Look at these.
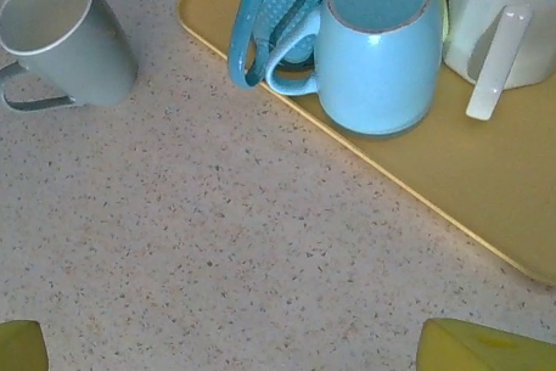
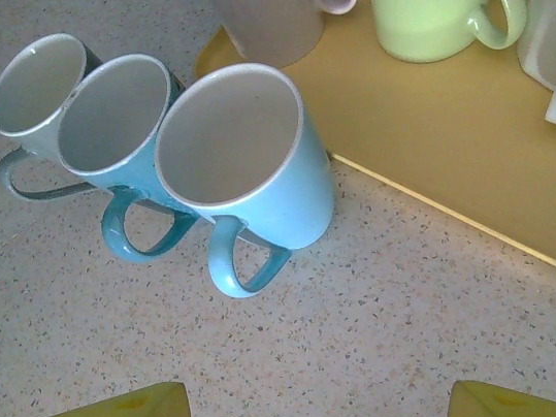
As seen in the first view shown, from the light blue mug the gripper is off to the left.
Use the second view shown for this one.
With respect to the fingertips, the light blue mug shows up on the left side of the frame.
